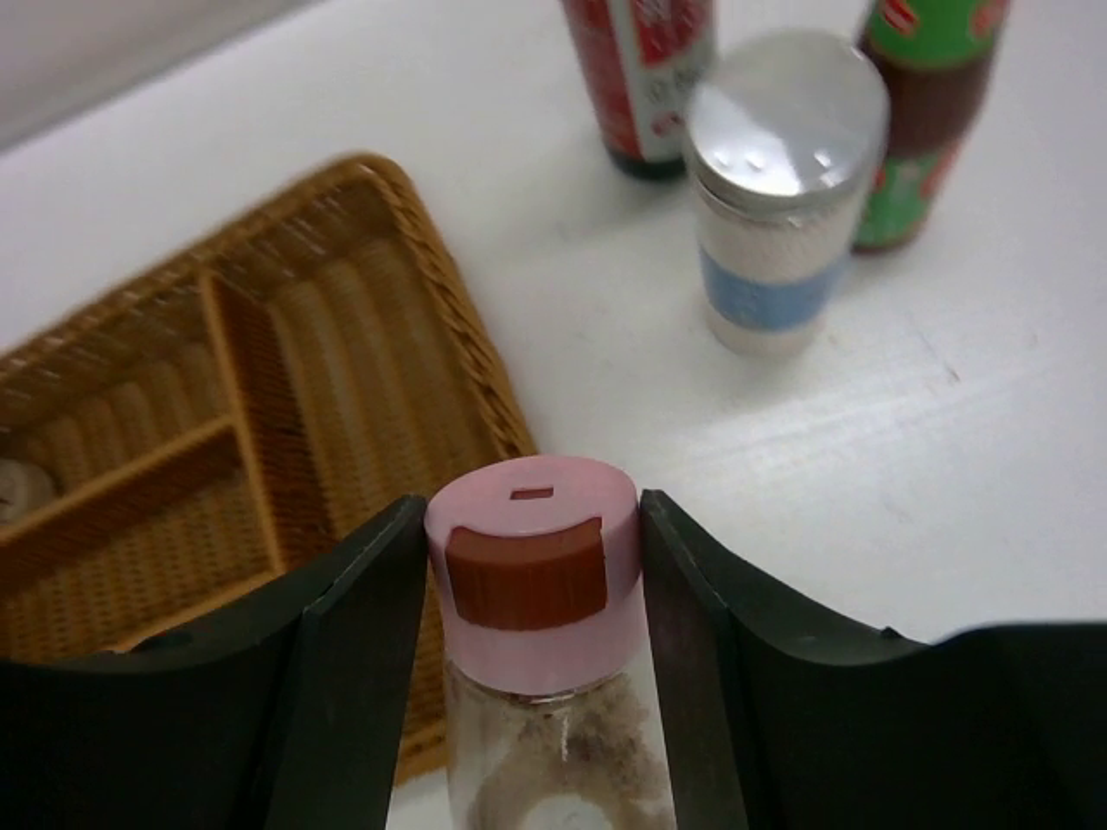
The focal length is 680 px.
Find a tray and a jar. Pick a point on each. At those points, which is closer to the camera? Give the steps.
Tray: at (301, 372), depth ~ 39.2 cm
Jar: at (789, 111), depth ~ 20.3 cm
Depths: 20.3 < 39.2
Closer: jar
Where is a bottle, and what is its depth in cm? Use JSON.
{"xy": [556, 742], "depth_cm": 14.3}
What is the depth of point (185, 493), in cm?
38.6
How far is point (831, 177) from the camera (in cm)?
19.8
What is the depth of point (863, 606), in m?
0.298
